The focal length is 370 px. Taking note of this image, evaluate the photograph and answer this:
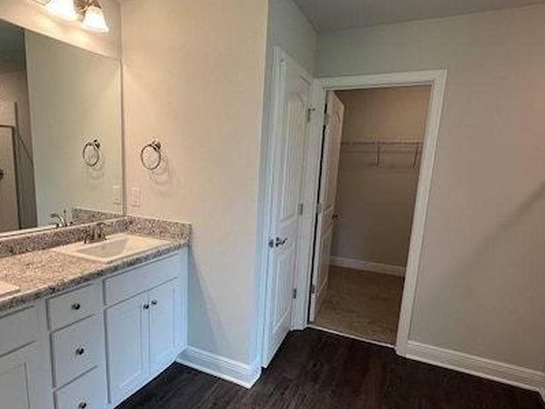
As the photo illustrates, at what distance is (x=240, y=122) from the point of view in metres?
2.18

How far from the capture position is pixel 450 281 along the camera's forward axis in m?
2.77

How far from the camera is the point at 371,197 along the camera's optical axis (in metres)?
5.07

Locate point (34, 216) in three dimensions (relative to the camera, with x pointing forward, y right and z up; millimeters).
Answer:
(2046, -1406, -71)

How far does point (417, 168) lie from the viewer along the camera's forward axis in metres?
4.82

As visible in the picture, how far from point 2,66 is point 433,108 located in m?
2.63

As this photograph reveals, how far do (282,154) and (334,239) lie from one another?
3142 mm

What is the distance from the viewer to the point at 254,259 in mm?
2255

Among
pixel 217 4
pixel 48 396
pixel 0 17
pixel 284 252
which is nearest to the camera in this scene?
pixel 48 396

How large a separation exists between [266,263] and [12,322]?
146cm

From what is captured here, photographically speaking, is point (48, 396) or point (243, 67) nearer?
point (48, 396)

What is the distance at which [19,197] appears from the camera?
6.42ft

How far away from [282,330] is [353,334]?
2.18ft

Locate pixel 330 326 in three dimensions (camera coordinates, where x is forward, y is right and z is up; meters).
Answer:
(3.32, 0.50, -1.10)

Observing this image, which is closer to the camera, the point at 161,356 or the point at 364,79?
the point at 161,356

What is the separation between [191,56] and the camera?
2271 mm

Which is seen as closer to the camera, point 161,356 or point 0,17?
point 0,17

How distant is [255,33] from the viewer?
2.11m

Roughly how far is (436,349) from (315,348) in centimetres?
88

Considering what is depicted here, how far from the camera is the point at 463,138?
2682 mm

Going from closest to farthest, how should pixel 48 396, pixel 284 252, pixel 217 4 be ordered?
pixel 48 396 < pixel 217 4 < pixel 284 252

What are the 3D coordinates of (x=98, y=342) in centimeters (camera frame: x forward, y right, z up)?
(175, -89, -71)

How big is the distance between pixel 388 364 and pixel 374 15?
2.43 m
